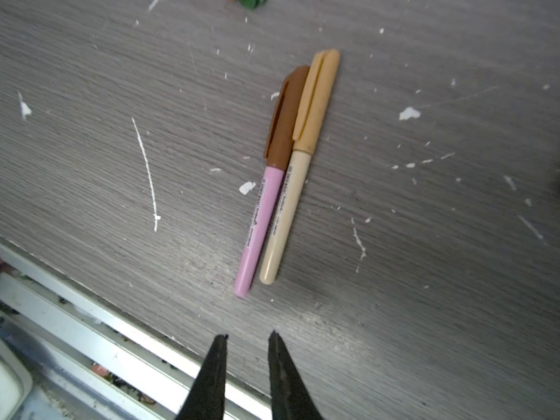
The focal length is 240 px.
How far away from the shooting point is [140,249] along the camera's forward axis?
16.1cm

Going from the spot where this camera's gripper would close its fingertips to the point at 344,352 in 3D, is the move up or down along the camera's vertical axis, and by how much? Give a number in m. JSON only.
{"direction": "down", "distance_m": 0.034}

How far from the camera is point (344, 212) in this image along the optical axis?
0.507 ft

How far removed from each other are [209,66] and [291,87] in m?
0.06

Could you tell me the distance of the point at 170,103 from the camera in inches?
6.23

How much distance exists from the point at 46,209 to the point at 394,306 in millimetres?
261

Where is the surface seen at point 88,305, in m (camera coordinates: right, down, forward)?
(-0.147, 0.069, 0.162)

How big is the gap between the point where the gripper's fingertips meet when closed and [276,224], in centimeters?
6.9

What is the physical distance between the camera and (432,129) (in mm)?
152

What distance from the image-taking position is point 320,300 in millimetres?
156

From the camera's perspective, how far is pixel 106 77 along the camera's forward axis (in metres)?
0.16

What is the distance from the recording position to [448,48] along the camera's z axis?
15.1cm

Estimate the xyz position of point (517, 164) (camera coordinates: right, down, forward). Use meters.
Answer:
(0.130, -0.024, 0.150)

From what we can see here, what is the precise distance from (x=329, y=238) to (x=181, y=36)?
163 mm

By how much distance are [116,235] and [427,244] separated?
0.21 m

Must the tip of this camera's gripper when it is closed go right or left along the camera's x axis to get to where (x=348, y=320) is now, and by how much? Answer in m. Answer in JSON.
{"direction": "right", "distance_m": 0.056}

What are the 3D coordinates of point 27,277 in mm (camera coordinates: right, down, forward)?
(-213, 53, 172)

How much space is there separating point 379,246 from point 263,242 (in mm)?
72

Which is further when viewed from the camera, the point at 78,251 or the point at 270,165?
the point at 78,251

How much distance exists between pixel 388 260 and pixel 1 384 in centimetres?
27.8

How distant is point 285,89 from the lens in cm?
14.7

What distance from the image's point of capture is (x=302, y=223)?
156 mm

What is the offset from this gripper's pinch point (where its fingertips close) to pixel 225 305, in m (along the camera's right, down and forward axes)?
(-0.024, 0.011, 0.066)
